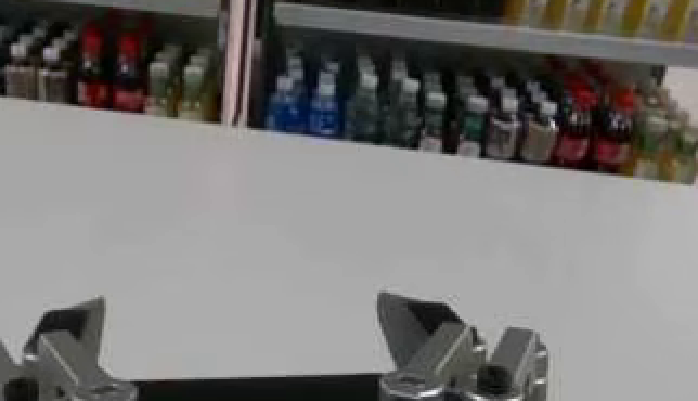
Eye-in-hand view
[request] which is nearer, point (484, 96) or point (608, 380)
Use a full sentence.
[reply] Measured from the camera, the closer of point (484, 96) and point (608, 380) is point (608, 380).
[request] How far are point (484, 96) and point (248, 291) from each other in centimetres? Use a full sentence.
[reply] The Euclidean distance from point (484, 96) to point (248, 291) measures 119.2 centimetres.
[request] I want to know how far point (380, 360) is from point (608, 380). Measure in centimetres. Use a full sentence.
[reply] Measured in 3D, the distance from point (380, 360) to point (608, 380) is 11.8 centimetres.
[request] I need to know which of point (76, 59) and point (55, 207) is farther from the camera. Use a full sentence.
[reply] Between point (76, 59) and point (55, 207), the one lying at greater depth is point (76, 59).
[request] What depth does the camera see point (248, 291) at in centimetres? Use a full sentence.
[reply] Point (248, 291) has a depth from the camera of 40.3 centimetres.
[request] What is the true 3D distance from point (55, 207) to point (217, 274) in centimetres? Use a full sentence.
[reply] The direct distance between point (55, 207) and point (217, 274) works out to 12.5 centimetres.
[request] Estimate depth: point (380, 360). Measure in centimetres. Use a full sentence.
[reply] Point (380, 360) appears at a camera distance of 37.2 centimetres.
